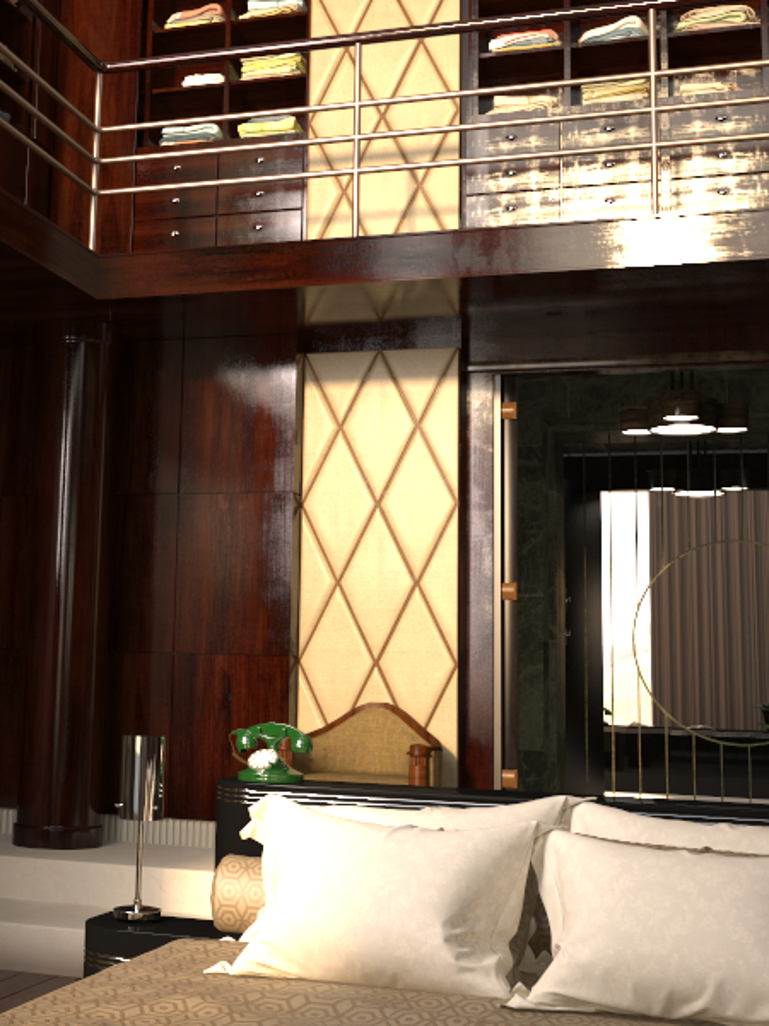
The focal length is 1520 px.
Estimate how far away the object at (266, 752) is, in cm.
350.4
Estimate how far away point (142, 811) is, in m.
3.269
